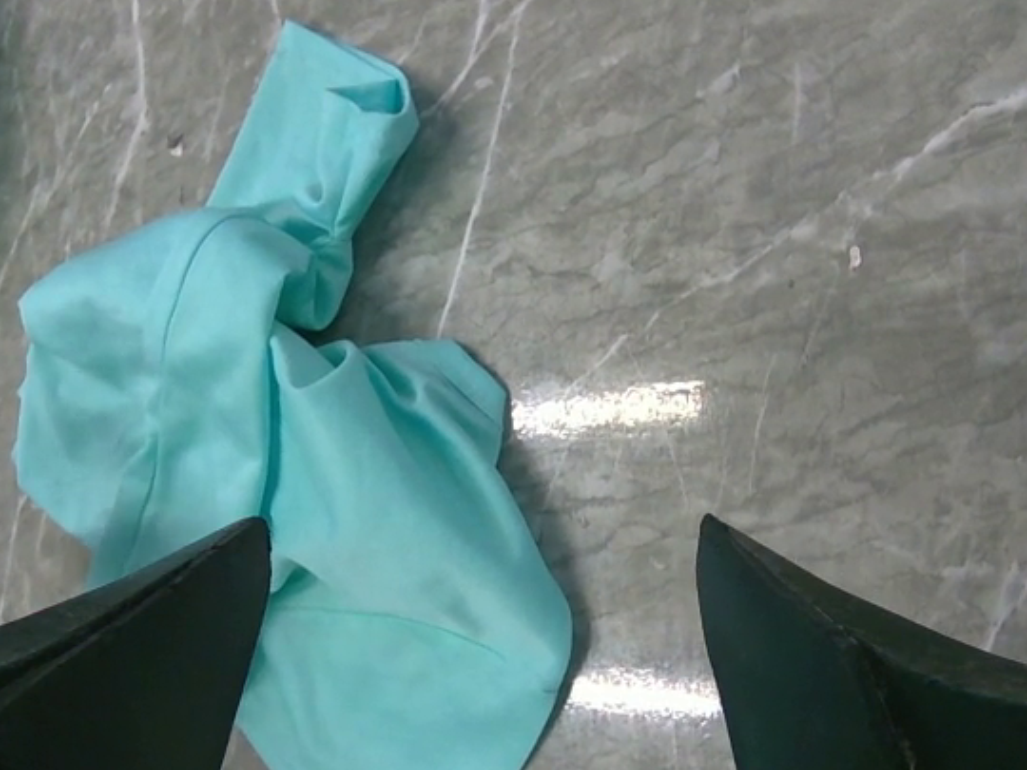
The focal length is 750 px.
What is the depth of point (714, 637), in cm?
13.5
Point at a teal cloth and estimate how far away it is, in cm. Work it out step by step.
Pixel: (179, 409)
Edge pixels: (156, 220), (556, 694)
Span in the image = sqrt((556 - 156)^2 + (694 - 220)^2) = 620 px
Physical span: about 26.8 cm
Depth = focal length * physical span / span in the image = 750 * 26.8 / 620 = 32.4 cm
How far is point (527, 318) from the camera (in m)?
0.307
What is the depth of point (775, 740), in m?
0.103
